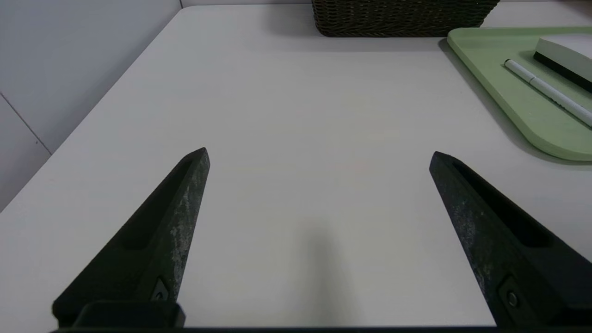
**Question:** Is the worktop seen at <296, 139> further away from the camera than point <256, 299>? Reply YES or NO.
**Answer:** YES.

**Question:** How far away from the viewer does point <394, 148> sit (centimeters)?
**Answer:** 26 centimeters.

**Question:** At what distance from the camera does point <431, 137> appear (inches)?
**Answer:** 11 inches.

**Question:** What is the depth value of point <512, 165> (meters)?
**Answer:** 0.24 meters.

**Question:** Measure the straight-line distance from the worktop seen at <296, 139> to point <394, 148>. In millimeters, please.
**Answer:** 86 millimeters.

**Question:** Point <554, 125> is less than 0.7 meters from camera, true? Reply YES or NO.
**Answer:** YES.

